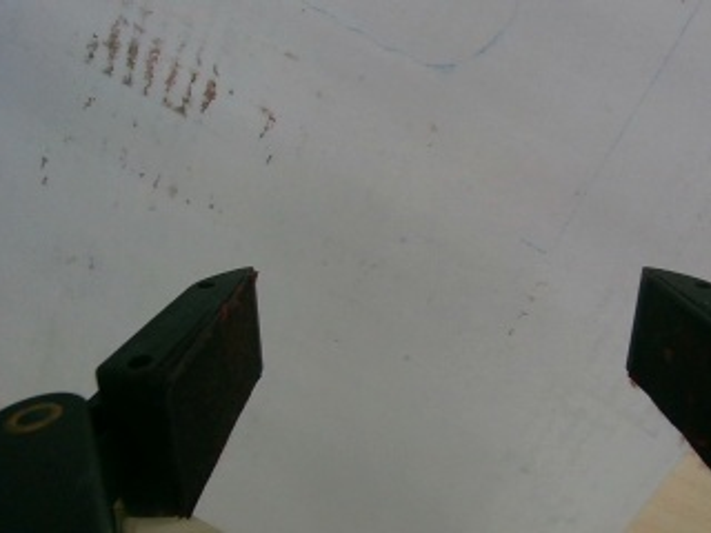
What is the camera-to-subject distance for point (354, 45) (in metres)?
0.217

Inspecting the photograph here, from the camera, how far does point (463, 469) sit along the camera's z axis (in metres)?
0.258

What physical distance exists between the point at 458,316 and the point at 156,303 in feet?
0.532

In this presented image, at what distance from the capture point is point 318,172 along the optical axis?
0.771 ft

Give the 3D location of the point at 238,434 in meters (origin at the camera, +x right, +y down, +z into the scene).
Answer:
(-0.066, 0.096, 0.281)

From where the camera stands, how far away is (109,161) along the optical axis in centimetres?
25.7

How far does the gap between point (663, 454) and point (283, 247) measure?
221 millimetres

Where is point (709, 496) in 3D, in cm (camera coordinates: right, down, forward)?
(18.6, 12.1, 23.6)

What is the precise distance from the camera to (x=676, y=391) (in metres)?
0.080

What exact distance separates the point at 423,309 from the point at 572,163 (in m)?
0.098

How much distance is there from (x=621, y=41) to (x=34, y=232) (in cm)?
30.6

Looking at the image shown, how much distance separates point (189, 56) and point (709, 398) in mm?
243

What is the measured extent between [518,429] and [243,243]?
0.172 metres

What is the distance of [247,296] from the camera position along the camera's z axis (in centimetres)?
9.3

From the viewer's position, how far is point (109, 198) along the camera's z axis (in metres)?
0.262

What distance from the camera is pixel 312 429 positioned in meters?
0.271

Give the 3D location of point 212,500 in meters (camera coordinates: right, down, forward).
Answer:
(-0.085, 0.141, 0.297)

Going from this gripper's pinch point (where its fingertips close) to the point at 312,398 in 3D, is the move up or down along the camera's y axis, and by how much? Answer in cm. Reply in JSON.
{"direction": "down", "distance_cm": 6.6}

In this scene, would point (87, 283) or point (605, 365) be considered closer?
point (605, 365)

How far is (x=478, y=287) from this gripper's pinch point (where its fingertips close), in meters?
0.127

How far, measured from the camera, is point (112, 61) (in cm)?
24.3

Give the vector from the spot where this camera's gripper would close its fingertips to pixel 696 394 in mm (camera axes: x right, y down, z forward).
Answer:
(37, 15, -37)

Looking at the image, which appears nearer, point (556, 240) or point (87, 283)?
point (556, 240)

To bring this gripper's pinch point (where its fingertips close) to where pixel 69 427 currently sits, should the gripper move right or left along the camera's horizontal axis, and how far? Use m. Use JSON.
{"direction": "left", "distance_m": 0.054}
